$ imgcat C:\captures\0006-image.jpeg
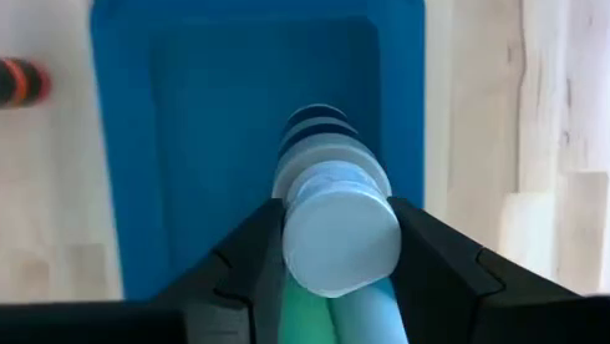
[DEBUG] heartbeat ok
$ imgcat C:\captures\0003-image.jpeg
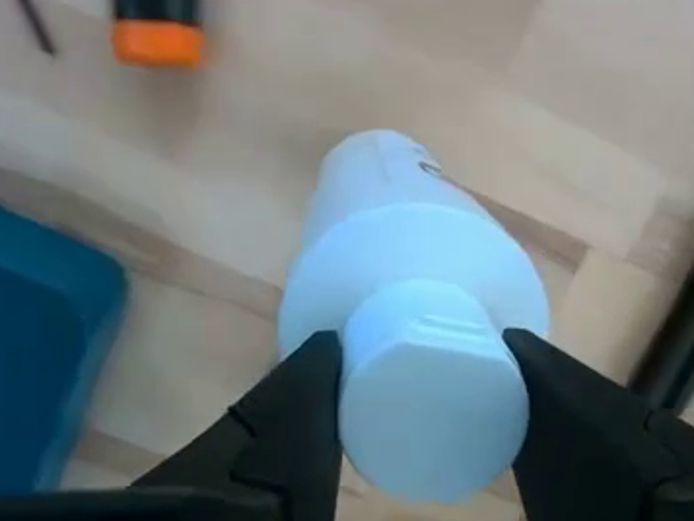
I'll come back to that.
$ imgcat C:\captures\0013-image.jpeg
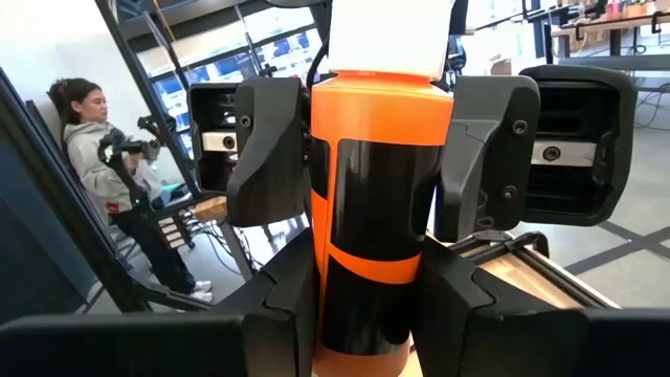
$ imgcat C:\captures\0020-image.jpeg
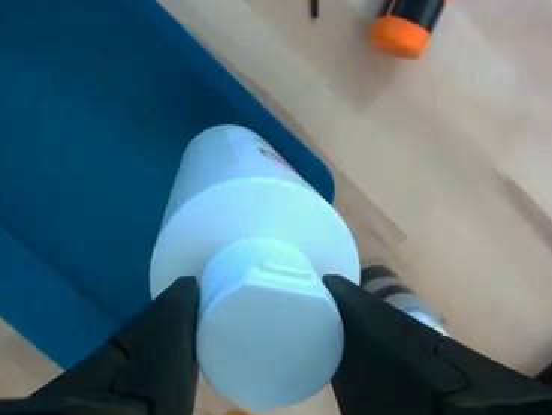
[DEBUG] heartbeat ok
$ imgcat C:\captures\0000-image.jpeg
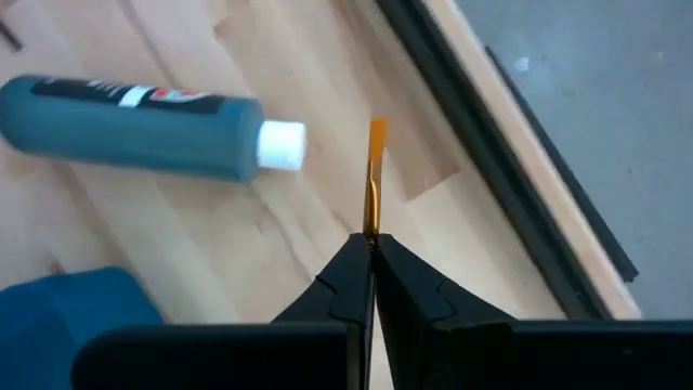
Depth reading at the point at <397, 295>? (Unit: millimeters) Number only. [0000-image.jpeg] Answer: 78
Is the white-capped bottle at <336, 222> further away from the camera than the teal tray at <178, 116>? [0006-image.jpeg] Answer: no
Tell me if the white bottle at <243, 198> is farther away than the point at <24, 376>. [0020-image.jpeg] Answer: no
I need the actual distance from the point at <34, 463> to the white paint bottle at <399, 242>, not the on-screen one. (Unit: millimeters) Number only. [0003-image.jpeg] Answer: 276
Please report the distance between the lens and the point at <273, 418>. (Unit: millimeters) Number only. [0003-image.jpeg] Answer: 73
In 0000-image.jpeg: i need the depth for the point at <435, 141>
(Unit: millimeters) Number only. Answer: 225
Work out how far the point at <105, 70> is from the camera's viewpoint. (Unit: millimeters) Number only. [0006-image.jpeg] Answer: 223
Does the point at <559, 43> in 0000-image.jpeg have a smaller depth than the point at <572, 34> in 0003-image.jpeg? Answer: no
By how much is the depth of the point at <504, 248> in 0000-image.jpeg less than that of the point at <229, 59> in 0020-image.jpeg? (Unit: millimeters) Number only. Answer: 81
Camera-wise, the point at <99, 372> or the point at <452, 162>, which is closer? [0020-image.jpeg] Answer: point at <99, 372>
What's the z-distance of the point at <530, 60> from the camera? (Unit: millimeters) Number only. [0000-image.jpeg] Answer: 977
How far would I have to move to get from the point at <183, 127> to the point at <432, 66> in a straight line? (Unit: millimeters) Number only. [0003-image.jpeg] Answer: 108
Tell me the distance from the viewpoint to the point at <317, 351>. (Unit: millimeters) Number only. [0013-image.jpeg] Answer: 85
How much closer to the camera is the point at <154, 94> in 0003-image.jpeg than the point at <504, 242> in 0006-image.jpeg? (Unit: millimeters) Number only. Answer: 55
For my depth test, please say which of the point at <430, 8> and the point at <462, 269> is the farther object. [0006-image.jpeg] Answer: point at <430, 8>
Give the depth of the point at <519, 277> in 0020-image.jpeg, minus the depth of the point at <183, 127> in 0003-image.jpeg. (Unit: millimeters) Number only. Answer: 82
